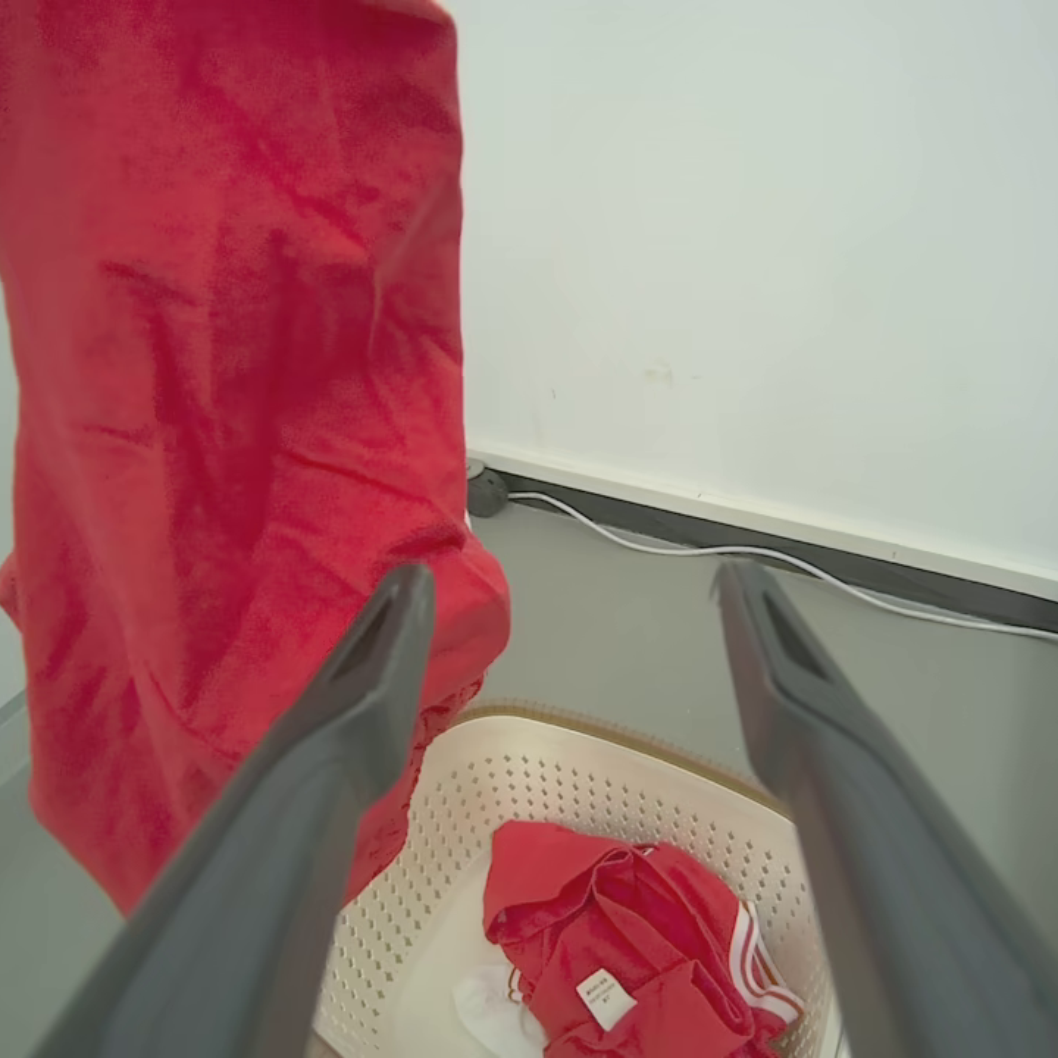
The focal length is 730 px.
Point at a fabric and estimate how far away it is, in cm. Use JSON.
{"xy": [606, 905], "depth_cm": 41.8}
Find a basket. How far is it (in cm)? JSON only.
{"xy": [515, 766], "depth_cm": 48.1}
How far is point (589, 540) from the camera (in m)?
0.782
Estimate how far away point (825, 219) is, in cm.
53.4
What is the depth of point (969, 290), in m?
0.514
